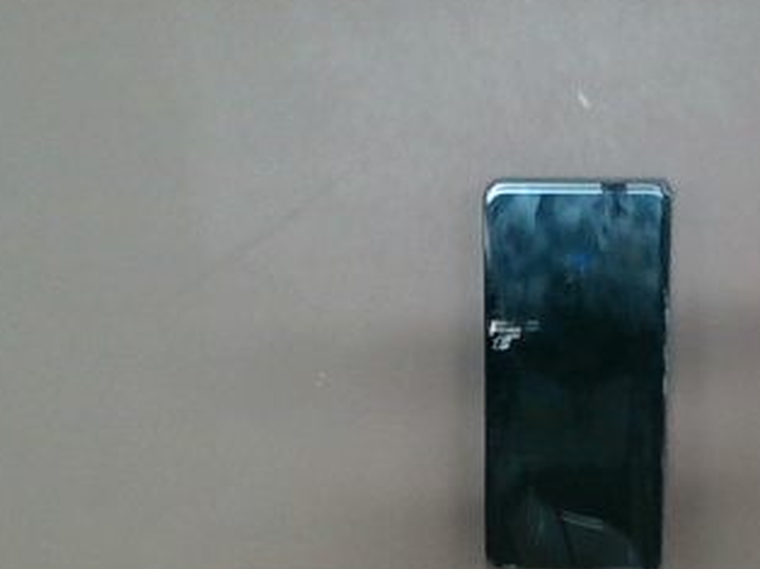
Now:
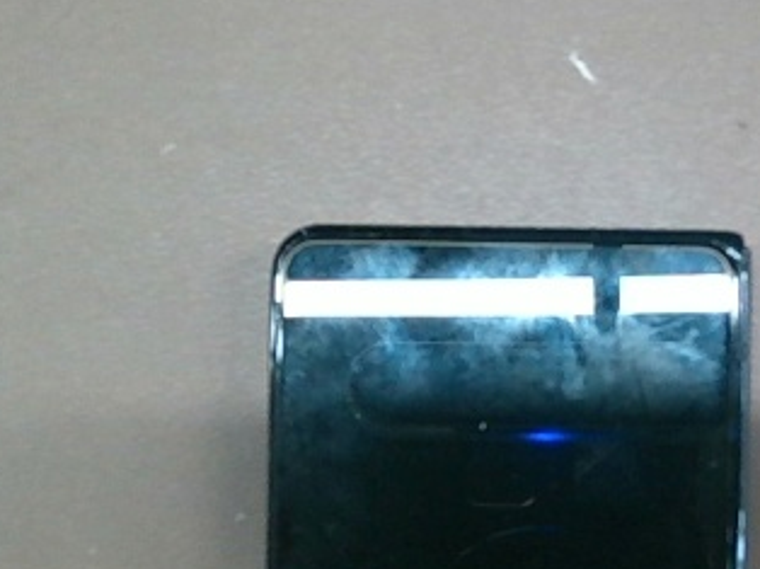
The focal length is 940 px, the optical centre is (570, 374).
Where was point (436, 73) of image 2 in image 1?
[519, 107]
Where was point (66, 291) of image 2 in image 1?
[373, 212]
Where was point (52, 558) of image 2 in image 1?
[378, 323]
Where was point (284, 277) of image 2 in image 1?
[473, 201]
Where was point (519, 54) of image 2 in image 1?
[552, 95]
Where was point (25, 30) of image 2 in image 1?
[343, 102]
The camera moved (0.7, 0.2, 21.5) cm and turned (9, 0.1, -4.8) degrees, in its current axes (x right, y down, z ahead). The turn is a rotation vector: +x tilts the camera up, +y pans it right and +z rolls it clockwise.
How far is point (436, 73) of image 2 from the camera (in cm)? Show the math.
Match in image 1: (519, 107)
Lens distortion: small
Without the rotation = (519, 107) rotated by (-9, -0.1, 4.8) degrees = (535, 258)
Disparity in y = 258 - 73 = 185 px
Pixels from centre = 258 - 374 = -116 px
Depth = (focal length × move down - pixels from centre × move ahead) / disparity = (940 × 0.2 - (-116) × 21.5) / 185 = (188 - (-2494)) / 185 = 2682 / 185 = 14.5 cm
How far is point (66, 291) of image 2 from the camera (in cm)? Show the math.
Match in image 1: (373, 212)
Lens distortion: small
Without the rotation = (373, 212) rotated by (-9, -0.1, 4.8) degrees = (382, 345)
Disparity in x = 382 - 66 = 316 px
Pixels from centre = 382 - 570 = -188 px
Depth = (focal length × move right - pixels from centre × move ahead) / disparity = (940 × 0.7 - (-188) × 21.5) / 316 = (658 - (-4042)) / 316 = 4700 / 316 = 14.9 cm
